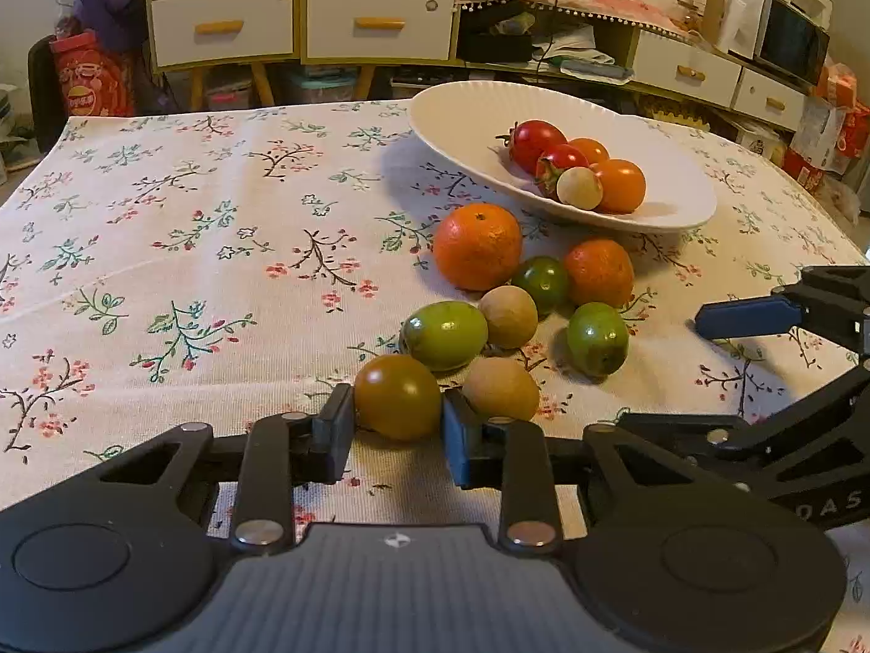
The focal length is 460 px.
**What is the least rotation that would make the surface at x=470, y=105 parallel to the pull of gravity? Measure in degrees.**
~60°

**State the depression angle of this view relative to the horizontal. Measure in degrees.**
~47°

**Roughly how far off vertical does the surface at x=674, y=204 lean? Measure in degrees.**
~62°

